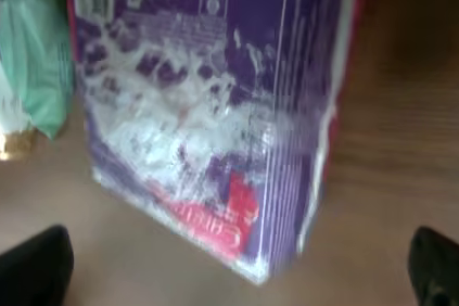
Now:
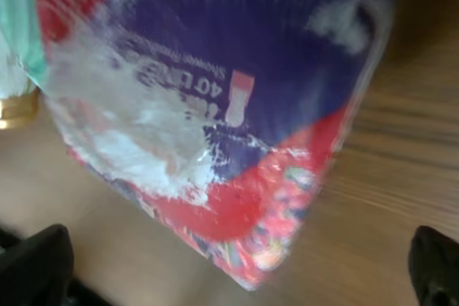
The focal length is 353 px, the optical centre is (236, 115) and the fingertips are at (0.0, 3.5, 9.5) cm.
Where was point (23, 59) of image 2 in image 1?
[22, 101]
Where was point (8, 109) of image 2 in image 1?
[10, 143]
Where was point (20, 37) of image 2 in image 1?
[21, 83]
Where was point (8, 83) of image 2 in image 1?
[11, 121]
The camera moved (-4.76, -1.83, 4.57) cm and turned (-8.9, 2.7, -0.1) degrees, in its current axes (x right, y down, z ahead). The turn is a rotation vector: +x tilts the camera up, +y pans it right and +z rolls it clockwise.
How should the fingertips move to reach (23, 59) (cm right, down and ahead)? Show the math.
Same point in image 1: (22, 101)
Lens distortion: small
Without the rotation = (22, 101) rotated by (8.9, -2.7, 0.1) degrees = (-6, 44)
Shift in x = -6 - 23 = -29 px
Pixels from centre = -6 - 236 = -242 px
Depth = (focal length × move right - pixels from centre × move ahead) / shift = (353 × (-4.76) - (-242) × 4.57) / (-29) = (-1680.28 - (-1105.94)) / (-29) = -574.34 / (-29) = 19.8 cm
Right of the camera = (x - centre x) × depth / focal length = (23 - 236) × 19.8 / 353 = -11.9 cm
Down from the camera = (y - centre y) × depth / focal length = (59 - 115) × 19.8 / 353 = -3.1 cm
Offset = (right, down, depth) - fingertips = (-11.9, -3.1, 19.8) - (0.0, 3.5, 9.5) = (-11.9, -6.6, 10.3) cm
Between the fingers? no
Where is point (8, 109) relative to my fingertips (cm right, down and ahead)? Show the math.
Same point in image 1: (10, 143)
Lens distortion: small
Without the rotation = (10, 143) rotated by (8.9, -2.7, 0.1) degrees = (-14, 88)
Shift in x = -14 - 8 = -22 px
Pixels from centre = -14 - 236 = -250 px
Depth = (focal length × move right - pixels from centre × move ahead) / shift = (353 × (-4.76) - (-250) × 4.57) / (-22) = (-1680.28 - (-1142.5)) / (-22) = -537.78 / (-22) = 24.4 cm
Right of the camera ≈ -15.9 cm
Down from the camera ≈ -0.5 cm
Offset = (right, down, depth) - fingertips = (-15.9, -0.5, 24.4) - (0.0, 3.5, 9.5) = (-15.9, -4.0, 14.9) cm
Between the fingers? no
